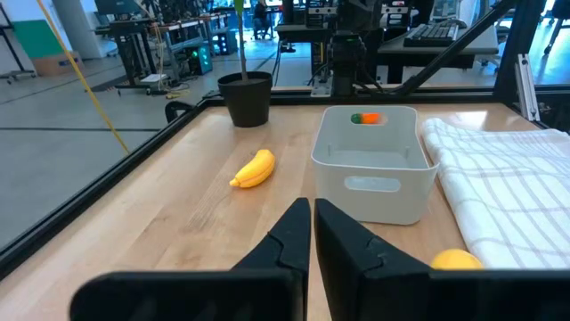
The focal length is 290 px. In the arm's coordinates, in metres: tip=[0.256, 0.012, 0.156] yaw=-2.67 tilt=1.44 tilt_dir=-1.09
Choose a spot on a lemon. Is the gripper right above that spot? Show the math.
Lemon: pixel (457, 259)
Spot straight below the gripper: below the image
Offset right in the image ≈ 0.131 m
Offset up in the image ≈ 0.097 m
Image right, in the arm's axes = (cos(yaw), sin(yaw)) = (cos(-2.67), sin(-2.67)) = (-0.891, -0.454)
Image up, in the arm's axes = (-sin(yaw), cos(yaw)) = (0.454, -0.891)
Move = offset right × image right + offset up × image up = 0.131 × (-0.891, -0.454) + 0.097 × (0.454, -0.891) = (-0.073, -0.146) m
New position = tip + move = (0.256, 0.012) + (-0.073, -0.146) = (0.183, -0.134) m
Distance to move = √((-0.073)² + (-0.146)²) = 0.163 m
Lined up (within 0.02 m)? 0.163 ≥ 0.02, so no
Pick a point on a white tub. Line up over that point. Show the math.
White tub: pixel (372, 160)
Spot straight below the gripper: below the image
Offset right in the image ≈ 0.117 m
Offset up in the image ≈ 0.326 m
Image right, in the arm's axes = (cos(yaw), sin(yaw)) = (cos(-2.67), sin(-2.67)) = (-0.891, -0.454)
Image up, in the arm's axes = (-sin(yaw), cos(yaw)) = (0.454, -0.891)
Move = offset right × image right + offset up × image up = 0.117 × (-0.891, -0.454) + 0.326 × (0.454, -0.891) = (0.044, -0.344) m
New position = tip + move = (0.256, 0.012) + (0.044, -0.344) = (0.300, -0.332) m
Distance to move = √(0.044² + (-0.344)²) = 0.347 m
Lined up already (within 0.02 m)? 0.347 ≥ 0.02, so no
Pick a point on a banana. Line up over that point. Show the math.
Banana: pixel (254, 168)
Spot straight below the gripper: below the image
Offset right in the image ≈ -0.069 m
Offset up in the image ≈ 0.288 m
Image right, in the arm's axes = (cos(yaw), sin(yaw)) = (cos(-2.67), sin(-2.67)) = (-0.891, -0.454)
Image up, in the arm's axes = (-sin(yaw), cos(yaw)) = (0.454, -0.891)
Move = offset right × image right + offset up × image up = -0.069 × (-0.891, -0.454) + 0.288 × (0.454, -0.891) = (0.192, -0.225) m
New position = tip + move = (0.256, 0.012) + (0.192, -0.225) = (0.448, -0.213) m
Distance to move = √(0.192² + (-0.225)²) = 0.296 m
Lined up already (within 0.02 m)? 0.296 ≥ 0.02, so no
